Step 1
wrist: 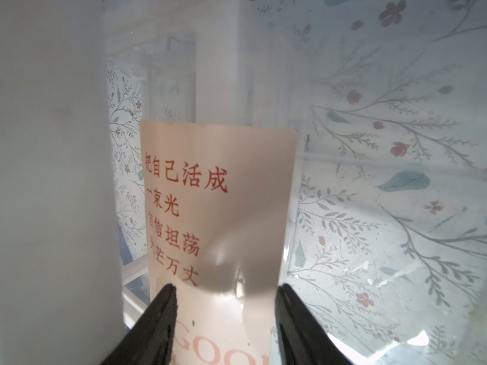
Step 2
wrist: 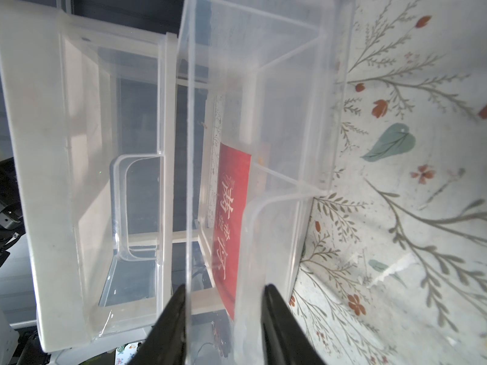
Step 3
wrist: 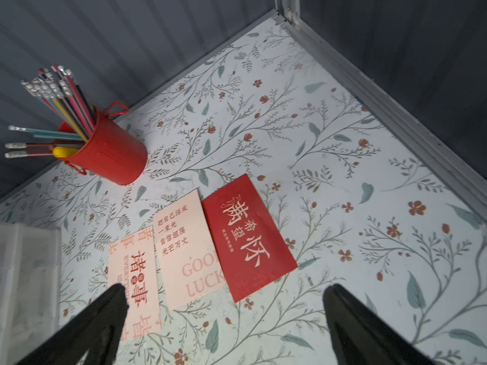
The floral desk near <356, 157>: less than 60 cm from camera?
yes
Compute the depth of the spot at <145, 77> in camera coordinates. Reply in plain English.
45.9 cm or so.
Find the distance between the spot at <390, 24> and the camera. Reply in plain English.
28.1 cm from the camera.
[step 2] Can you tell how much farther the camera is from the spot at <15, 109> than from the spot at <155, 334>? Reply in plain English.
The spot at <15, 109> is farther by 4.8 cm.
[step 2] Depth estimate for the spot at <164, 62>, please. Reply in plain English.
About 14.8 cm.
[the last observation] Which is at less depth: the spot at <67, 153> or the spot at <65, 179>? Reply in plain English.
The spot at <67, 153> is the nearer one.
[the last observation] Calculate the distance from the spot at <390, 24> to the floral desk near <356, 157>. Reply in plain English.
Around 16.7 cm, point to point.
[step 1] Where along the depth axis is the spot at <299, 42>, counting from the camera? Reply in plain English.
It's about 20.7 cm away.
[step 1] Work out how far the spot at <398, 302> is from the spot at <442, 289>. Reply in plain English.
Estimated: 3.4 cm.
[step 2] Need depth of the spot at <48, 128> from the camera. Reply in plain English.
Roughly 12.2 cm.
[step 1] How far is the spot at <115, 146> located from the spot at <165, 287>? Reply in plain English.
It comes to 42.2 cm.
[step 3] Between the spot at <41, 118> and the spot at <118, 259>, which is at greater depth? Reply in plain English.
The spot at <41, 118>.
